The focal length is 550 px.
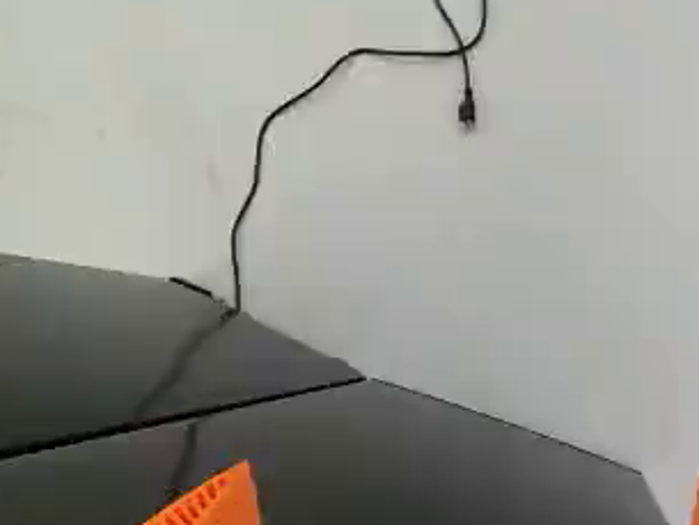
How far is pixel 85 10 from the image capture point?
125.2 cm

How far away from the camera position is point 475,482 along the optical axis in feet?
1.561

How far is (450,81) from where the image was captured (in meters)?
0.970

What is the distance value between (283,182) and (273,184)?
0.70 inches

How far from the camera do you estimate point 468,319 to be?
35.61 inches

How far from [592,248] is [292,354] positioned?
19.90 inches

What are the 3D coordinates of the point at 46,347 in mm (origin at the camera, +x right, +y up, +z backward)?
(-254, -78, -538)

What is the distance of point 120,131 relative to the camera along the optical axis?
3.919 ft

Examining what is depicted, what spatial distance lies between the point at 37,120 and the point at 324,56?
585mm

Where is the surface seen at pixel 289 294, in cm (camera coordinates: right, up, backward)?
(-10.0, -6.2, -103.3)

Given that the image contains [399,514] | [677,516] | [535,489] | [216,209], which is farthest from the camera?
[216,209]

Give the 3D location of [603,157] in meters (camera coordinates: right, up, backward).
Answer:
(0.406, 0.173, -0.861)

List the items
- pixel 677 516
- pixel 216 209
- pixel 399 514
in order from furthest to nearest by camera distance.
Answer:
pixel 216 209 > pixel 677 516 > pixel 399 514

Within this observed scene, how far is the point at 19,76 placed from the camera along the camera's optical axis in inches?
50.87

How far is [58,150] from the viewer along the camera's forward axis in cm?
124.2

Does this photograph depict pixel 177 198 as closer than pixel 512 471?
No

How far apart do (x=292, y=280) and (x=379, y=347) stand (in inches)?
7.80

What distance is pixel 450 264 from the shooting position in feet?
3.046

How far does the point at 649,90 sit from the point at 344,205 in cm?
53.4

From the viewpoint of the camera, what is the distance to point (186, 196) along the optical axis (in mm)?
1130

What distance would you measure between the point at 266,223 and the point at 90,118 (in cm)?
41.0

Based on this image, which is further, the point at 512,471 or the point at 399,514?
the point at 512,471
